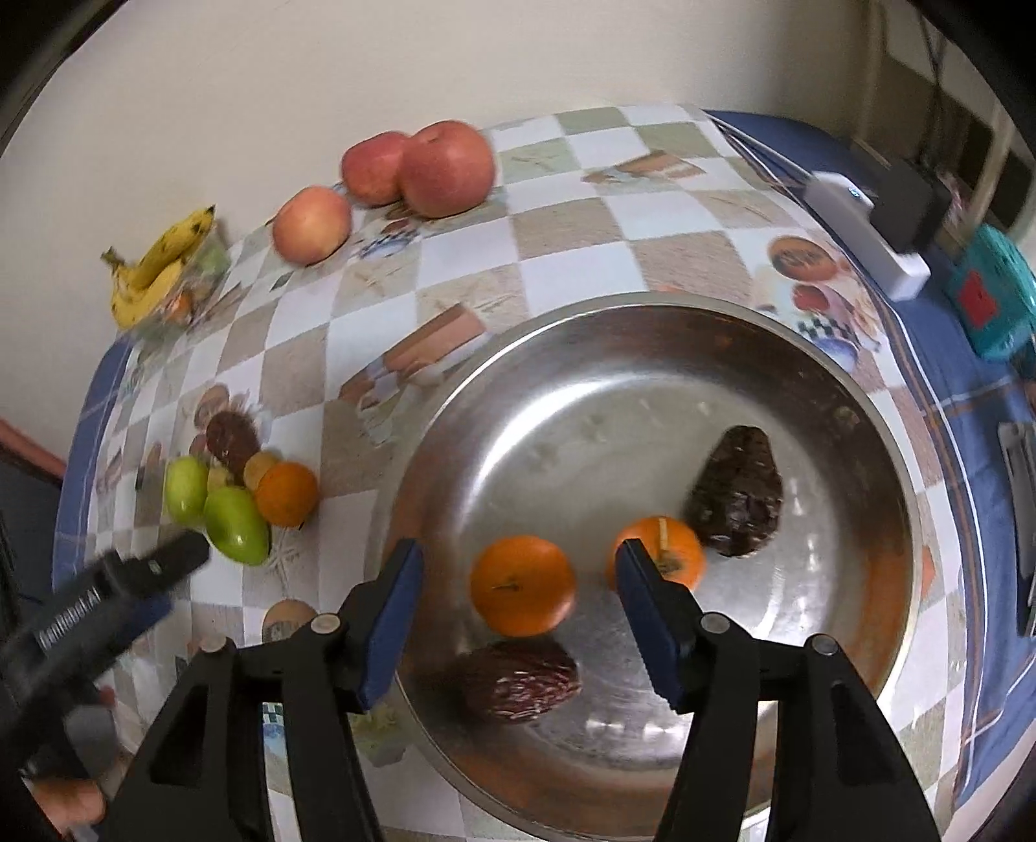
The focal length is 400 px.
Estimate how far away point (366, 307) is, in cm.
23.8
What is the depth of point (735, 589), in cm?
14.1
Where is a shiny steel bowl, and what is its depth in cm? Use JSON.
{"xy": [584, 425], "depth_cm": 18.1}
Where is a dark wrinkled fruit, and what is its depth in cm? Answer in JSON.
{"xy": [731, 510], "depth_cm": 12.5}
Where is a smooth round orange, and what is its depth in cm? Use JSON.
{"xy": [523, 580], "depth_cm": 13.2}
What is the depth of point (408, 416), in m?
0.205
